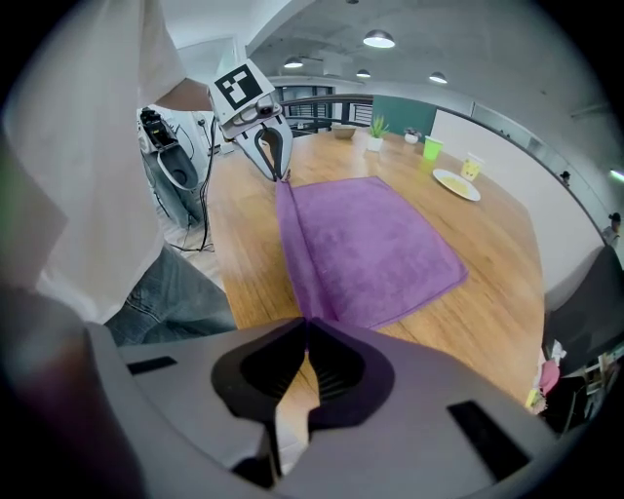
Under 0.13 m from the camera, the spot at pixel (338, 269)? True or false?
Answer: False.
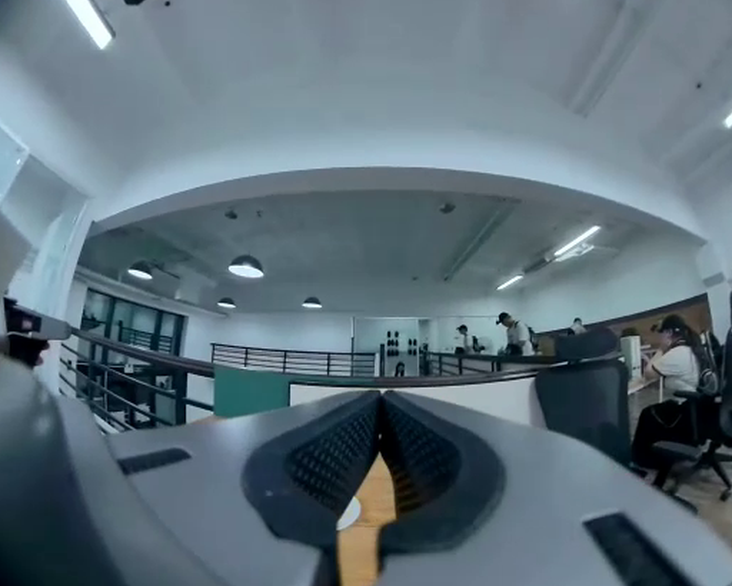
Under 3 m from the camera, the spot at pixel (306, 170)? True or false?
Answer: True.
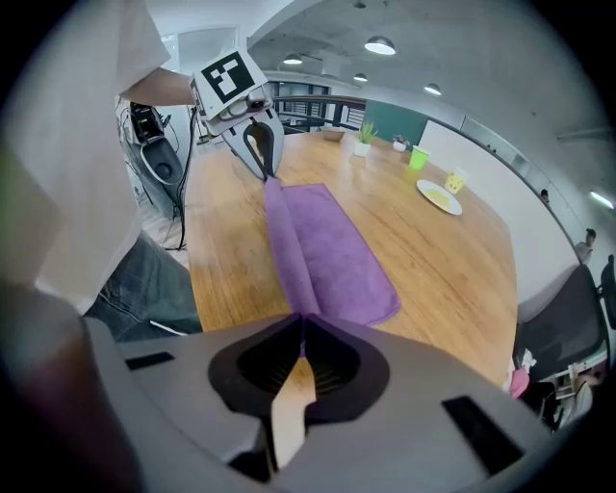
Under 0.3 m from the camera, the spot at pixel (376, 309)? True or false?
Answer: True.
